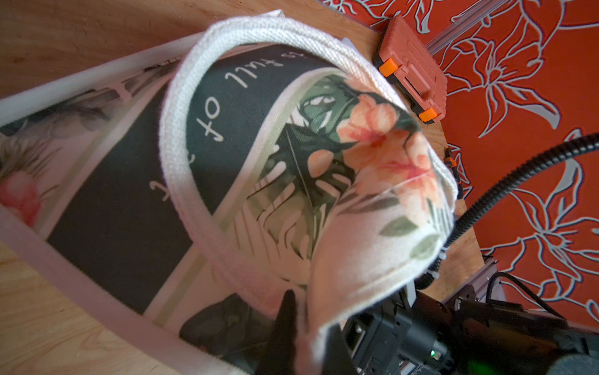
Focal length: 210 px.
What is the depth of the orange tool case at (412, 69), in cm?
58.4
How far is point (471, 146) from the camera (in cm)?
73.1
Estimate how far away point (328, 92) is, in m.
0.14
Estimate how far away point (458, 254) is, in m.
0.58
